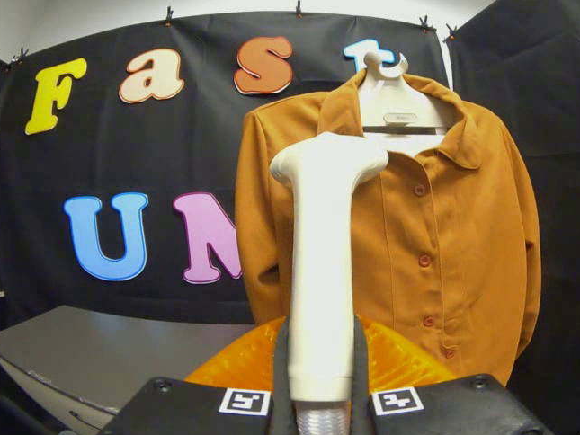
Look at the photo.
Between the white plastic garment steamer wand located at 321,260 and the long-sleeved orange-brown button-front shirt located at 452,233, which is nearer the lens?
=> the white plastic garment steamer wand
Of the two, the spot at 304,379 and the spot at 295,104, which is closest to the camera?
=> the spot at 304,379
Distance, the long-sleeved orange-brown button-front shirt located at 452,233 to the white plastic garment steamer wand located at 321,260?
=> 27.8cm
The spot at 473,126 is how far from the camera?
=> 33.9cm
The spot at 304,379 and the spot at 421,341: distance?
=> 30.1cm
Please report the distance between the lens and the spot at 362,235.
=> 33.7cm
